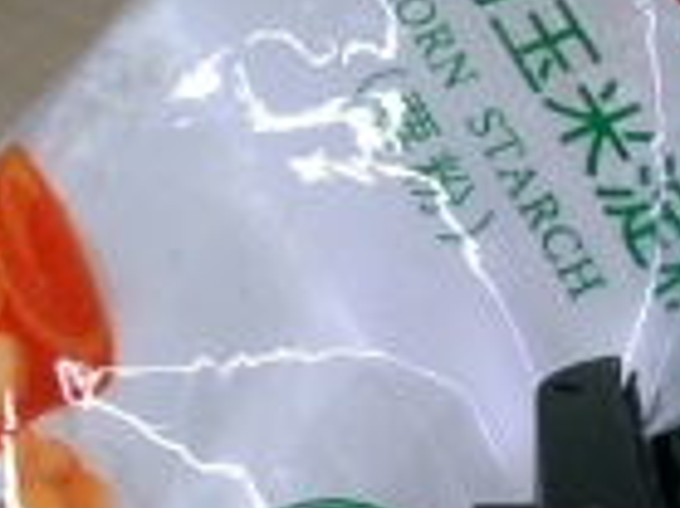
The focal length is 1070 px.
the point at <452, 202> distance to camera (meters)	0.10
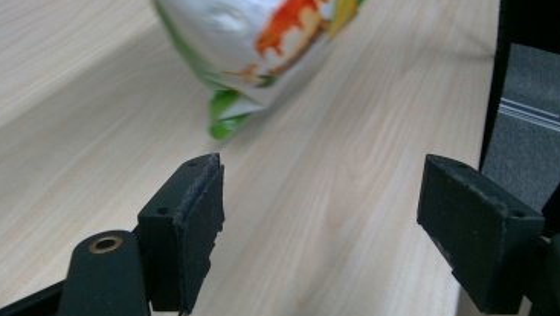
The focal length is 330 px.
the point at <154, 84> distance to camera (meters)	0.25
